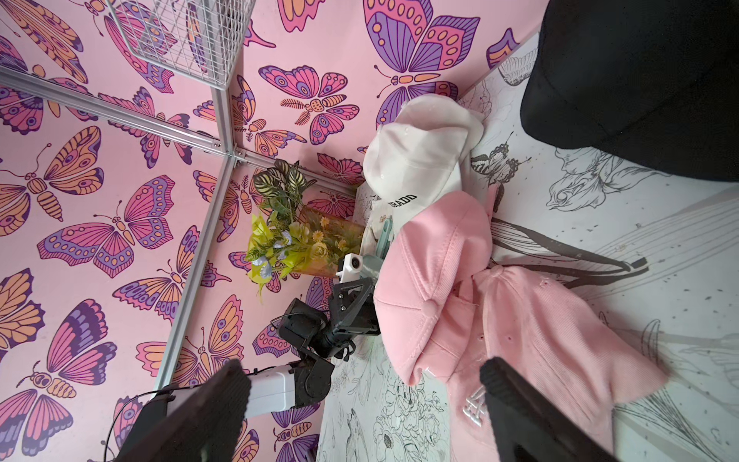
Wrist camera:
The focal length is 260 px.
The white cap: nearer than 21 centimeters to the end effector's fingertips?
(A) No
(B) Yes
Answer: A
